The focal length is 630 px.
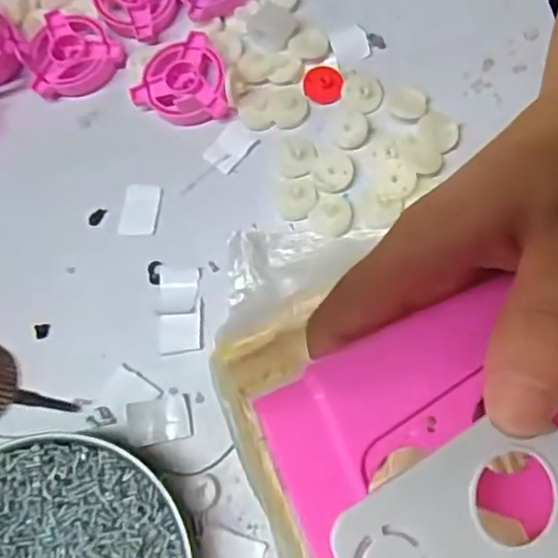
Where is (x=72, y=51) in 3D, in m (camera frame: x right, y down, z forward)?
(-0.121, -0.137, 0.386)

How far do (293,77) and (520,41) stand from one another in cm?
13.6

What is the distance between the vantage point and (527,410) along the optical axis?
0.149 meters

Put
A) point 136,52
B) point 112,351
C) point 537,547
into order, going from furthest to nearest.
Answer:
point 136,52 > point 112,351 > point 537,547

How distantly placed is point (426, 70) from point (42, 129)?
229mm

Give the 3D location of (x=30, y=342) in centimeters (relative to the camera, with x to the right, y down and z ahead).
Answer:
(-12.4, 2.9, 36.2)

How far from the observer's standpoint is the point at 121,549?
0.316 metres

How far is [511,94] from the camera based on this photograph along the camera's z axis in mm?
336

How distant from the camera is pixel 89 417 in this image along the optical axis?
0.347 metres

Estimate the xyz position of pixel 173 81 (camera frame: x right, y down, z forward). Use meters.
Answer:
(-0.059, -0.115, 0.368)

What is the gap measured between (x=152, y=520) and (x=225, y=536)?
0.111 feet

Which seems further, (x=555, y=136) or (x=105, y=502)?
(x=105, y=502)

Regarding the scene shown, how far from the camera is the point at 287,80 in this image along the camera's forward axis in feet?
1.191

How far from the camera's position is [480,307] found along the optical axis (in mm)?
179

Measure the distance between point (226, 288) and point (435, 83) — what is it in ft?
0.539

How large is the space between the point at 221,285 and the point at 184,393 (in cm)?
5.6

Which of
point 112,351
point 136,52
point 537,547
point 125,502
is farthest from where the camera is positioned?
point 136,52

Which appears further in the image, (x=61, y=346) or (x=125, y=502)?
(x=61, y=346)

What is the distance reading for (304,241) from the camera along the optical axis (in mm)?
339

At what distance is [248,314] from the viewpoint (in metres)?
0.315

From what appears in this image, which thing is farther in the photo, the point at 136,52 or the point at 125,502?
the point at 136,52

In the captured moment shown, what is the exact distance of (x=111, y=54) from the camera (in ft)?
1.240

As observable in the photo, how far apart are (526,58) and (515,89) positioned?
22 mm
